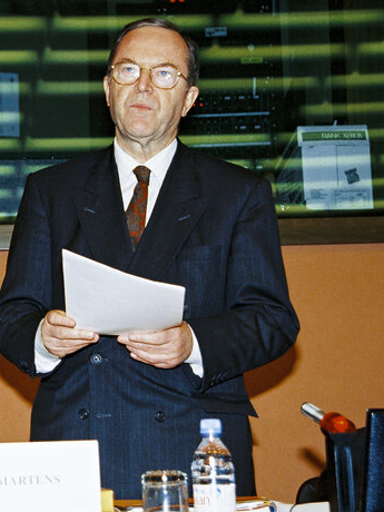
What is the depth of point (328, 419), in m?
3.318
